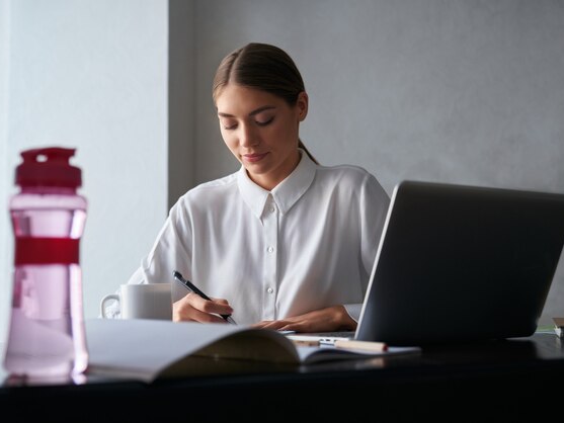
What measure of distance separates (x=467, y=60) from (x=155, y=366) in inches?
108

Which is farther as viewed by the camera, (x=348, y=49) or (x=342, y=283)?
(x=348, y=49)

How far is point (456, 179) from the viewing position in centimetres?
314

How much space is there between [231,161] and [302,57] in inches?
21.3

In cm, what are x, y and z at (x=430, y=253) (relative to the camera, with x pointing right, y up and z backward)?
(19, -5, -101)

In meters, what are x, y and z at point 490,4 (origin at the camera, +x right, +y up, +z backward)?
(0.83, 0.82, -3.15)

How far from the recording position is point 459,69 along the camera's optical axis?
10.4 feet

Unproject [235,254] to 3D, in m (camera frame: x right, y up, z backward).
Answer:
(-0.12, -0.11, -2.03)

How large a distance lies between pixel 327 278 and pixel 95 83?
174cm

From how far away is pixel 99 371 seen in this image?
27.4 inches

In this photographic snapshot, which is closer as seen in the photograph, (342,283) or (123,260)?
(342,283)

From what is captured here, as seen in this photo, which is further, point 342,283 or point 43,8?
point 43,8

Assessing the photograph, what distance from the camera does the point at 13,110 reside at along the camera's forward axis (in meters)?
3.38

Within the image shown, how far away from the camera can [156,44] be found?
3.25m

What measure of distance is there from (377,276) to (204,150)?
259 cm

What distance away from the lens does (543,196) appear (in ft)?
3.63

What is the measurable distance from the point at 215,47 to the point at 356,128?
74 cm

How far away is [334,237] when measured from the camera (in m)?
2.05

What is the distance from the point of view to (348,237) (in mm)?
2051

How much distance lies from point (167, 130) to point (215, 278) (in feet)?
4.28

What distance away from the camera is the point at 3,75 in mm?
3442
